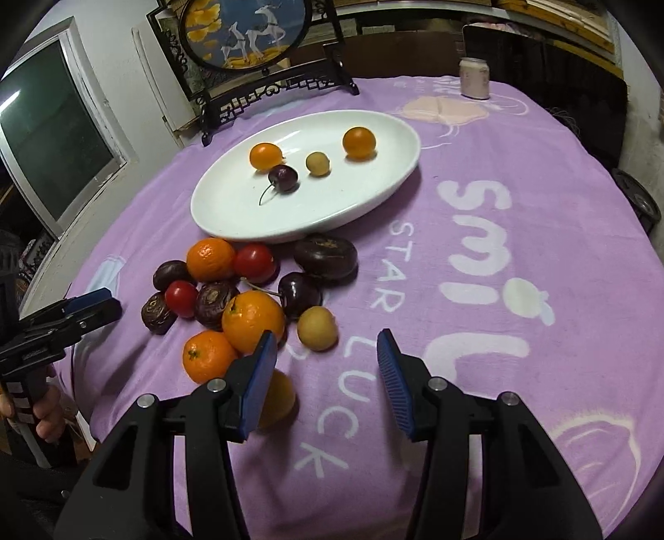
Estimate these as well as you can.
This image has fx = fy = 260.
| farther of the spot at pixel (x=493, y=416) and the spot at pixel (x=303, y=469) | The spot at pixel (x=303, y=469) |
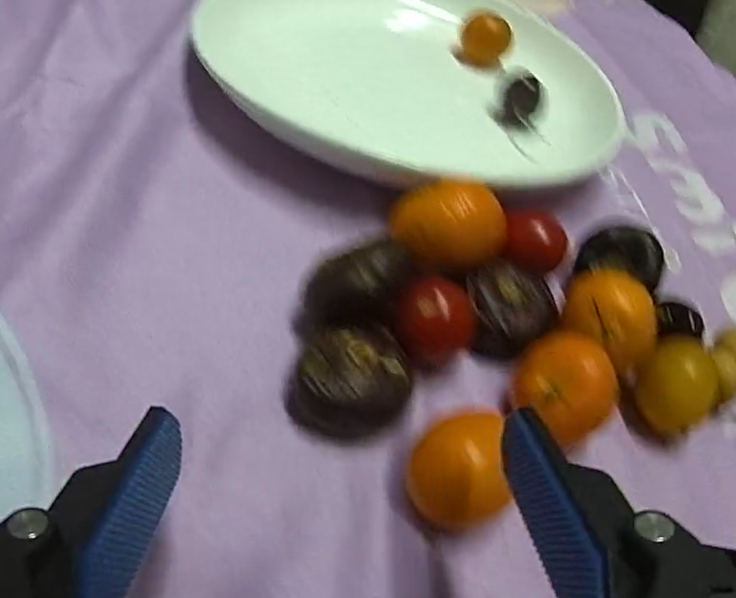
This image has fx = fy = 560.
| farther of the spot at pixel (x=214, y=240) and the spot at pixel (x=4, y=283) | The spot at pixel (x=214, y=240) |
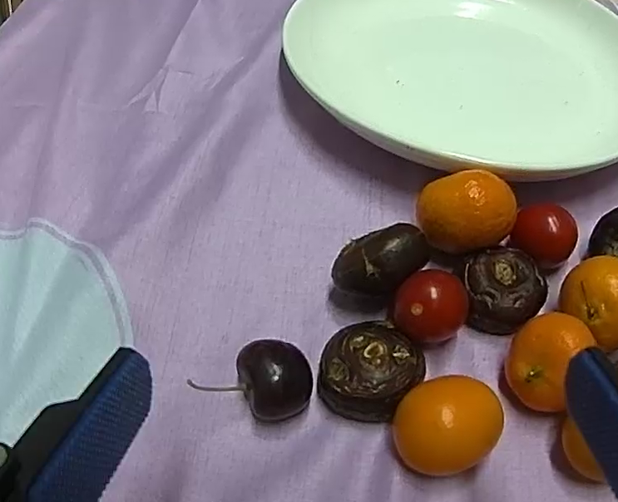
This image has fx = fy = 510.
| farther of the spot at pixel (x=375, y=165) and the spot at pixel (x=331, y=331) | The spot at pixel (x=375, y=165) |
